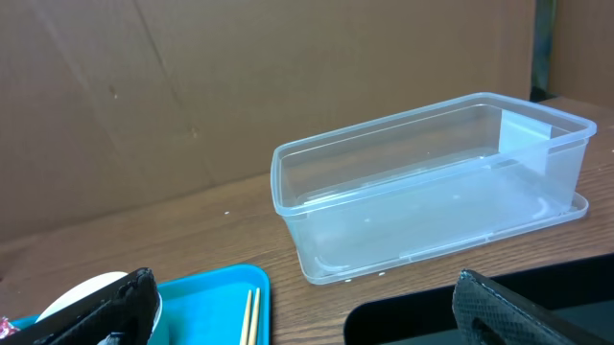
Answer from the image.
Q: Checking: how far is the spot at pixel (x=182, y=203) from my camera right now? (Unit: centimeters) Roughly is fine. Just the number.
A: 62
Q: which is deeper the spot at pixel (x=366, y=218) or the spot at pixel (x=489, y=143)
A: spot at pixel (x=489, y=143)
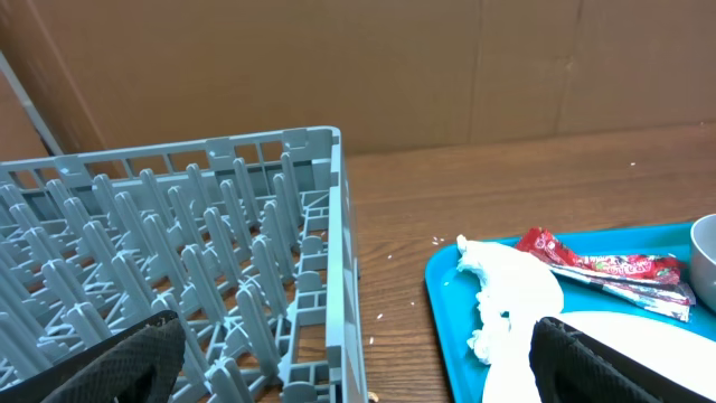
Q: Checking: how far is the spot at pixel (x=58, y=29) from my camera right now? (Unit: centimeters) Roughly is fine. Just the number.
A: 53
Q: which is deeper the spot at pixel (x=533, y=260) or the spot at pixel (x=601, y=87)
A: spot at pixel (x=601, y=87)
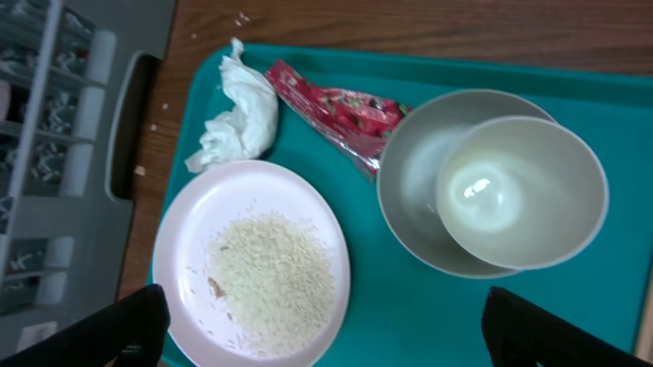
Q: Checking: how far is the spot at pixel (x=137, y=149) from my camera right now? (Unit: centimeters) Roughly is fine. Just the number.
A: 35
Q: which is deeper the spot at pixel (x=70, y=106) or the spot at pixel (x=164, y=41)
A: spot at pixel (x=164, y=41)
